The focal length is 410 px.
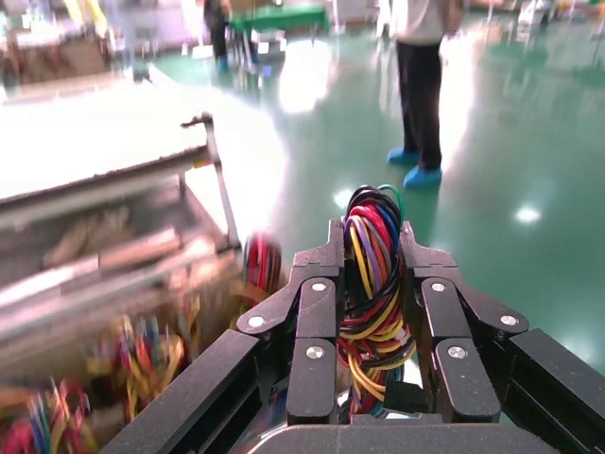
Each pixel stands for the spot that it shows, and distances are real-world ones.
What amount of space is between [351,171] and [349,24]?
3900 mm

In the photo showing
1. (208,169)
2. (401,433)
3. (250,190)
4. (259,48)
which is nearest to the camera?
(401,433)

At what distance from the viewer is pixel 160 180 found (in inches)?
41.27

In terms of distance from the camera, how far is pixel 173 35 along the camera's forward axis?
19.127ft

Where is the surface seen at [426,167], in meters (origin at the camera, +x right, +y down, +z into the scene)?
(0.699, -0.331, 2.261)

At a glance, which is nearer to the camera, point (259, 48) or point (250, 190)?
point (250, 190)

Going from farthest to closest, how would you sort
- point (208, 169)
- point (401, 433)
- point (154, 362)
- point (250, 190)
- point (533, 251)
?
point (250, 190) > point (533, 251) > point (208, 169) > point (154, 362) > point (401, 433)

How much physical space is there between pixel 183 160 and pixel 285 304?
0.998 meters

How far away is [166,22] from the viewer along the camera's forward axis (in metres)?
5.741

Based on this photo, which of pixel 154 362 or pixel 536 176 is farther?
pixel 536 176

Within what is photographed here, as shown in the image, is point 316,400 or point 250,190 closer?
point 316,400

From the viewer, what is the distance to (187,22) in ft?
19.057

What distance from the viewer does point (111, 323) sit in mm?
341

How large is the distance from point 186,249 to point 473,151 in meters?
2.035

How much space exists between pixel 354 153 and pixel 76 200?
1.982 m

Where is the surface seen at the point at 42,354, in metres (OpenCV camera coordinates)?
(-0.206, 0.102, 0.346)

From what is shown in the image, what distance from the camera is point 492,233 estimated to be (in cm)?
188.0

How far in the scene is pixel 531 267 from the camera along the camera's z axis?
5.492ft

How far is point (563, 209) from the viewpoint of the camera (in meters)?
2.006

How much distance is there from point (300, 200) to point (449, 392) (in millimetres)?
2176

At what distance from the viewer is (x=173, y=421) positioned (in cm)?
7.7

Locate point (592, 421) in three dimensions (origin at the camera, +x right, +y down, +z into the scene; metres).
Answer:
(0.055, 0.037, 0.073)

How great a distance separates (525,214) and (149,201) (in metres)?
1.753
